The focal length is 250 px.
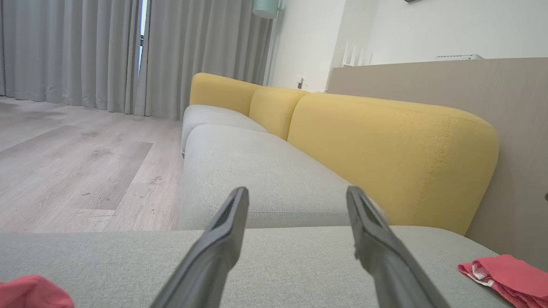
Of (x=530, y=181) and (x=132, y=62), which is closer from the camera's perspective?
(x=530, y=181)

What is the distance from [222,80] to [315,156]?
1721mm

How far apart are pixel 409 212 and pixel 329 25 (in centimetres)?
169.1

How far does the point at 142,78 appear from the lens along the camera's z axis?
317.1 cm

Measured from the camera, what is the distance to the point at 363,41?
1.89m

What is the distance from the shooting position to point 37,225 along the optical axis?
87.5 centimetres

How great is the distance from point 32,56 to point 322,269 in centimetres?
376.4

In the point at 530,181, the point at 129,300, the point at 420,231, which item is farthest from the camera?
the point at 530,181

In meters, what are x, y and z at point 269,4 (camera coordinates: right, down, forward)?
(-0.044, -1.648, 2.891)

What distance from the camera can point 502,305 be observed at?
30.7cm

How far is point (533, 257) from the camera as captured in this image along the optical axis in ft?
2.06

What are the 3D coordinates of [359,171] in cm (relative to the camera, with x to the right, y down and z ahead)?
(32.7, 6.9, 93.9)

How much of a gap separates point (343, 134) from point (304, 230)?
0.73 meters

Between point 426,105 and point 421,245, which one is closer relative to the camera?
point 421,245

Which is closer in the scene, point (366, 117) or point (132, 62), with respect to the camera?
point (366, 117)

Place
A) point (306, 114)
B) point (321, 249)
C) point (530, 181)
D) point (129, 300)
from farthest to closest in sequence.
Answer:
point (306, 114)
point (530, 181)
point (321, 249)
point (129, 300)

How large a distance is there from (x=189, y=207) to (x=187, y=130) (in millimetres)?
1231

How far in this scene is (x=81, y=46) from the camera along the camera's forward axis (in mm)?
2921

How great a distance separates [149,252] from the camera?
0.31m

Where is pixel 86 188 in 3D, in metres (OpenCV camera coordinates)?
(-0.866, 0.161, 1.204)

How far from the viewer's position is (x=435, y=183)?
683 mm

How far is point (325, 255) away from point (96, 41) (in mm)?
3561

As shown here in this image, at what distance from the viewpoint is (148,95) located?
3229 millimetres
